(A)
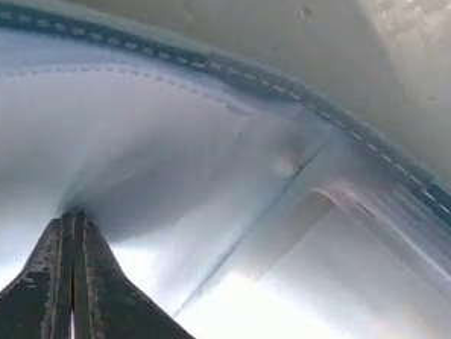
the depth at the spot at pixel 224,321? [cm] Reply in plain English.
It's roughly 17.0 cm from the lens.

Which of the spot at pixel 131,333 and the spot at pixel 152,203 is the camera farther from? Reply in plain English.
Probably the spot at pixel 152,203.

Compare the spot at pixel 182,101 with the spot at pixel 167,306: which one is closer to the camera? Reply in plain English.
The spot at pixel 182,101 sits closer.

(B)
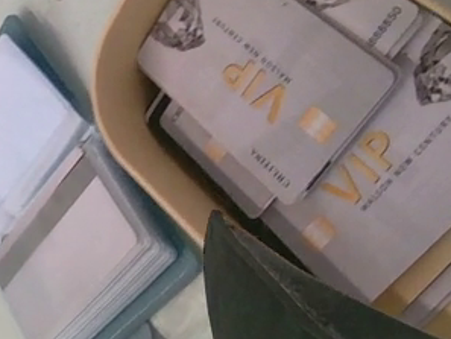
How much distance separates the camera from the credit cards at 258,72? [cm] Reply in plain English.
Depth: 23.2 cm.

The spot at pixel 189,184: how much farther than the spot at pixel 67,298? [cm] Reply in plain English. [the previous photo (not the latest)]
4.3 cm, approximately.

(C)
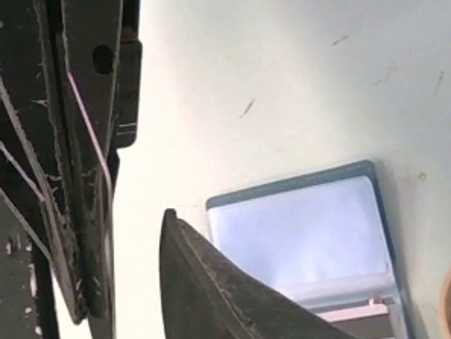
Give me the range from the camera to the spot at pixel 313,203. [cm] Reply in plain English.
Somewhere near 39.5 cm.

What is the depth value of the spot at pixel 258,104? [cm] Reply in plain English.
Somewhere near 44.8 cm.

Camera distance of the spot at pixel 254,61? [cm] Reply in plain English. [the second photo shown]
The depth is 23.3 cm.

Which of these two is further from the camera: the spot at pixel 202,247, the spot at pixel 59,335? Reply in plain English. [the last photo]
I think the spot at pixel 59,335.

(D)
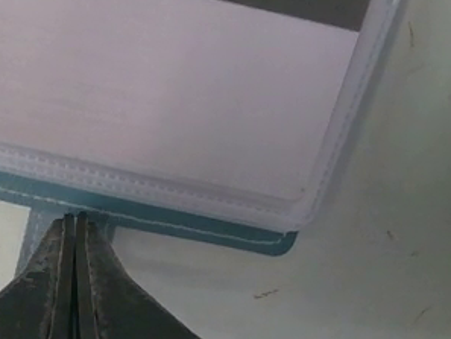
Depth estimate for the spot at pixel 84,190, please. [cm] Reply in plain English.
It's 13.6 cm away.

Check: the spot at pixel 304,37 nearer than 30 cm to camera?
yes

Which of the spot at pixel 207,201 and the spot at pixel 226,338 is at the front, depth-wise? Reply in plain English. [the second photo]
the spot at pixel 226,338

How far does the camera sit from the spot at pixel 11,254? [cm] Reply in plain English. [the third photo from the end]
Estimated at 30.6 cm.

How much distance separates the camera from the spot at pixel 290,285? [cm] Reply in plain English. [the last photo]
The spot at pixel 290,285 sits about 17.4 cm away.

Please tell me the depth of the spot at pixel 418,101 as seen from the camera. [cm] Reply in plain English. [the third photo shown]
About 41.2 cm.

